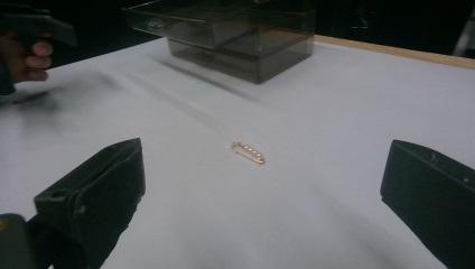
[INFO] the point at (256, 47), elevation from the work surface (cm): 5.2
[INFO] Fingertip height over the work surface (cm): 8.0
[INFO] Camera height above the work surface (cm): 15.3
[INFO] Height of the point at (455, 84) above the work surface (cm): 0.0
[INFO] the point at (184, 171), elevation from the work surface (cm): 0.0
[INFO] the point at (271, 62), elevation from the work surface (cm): 2.5
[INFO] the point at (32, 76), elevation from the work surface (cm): 3.4
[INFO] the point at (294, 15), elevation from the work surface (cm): 7.5
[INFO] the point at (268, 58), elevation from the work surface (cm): 3.3
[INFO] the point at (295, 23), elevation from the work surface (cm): 6.4
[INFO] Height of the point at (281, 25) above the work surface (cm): 6.9
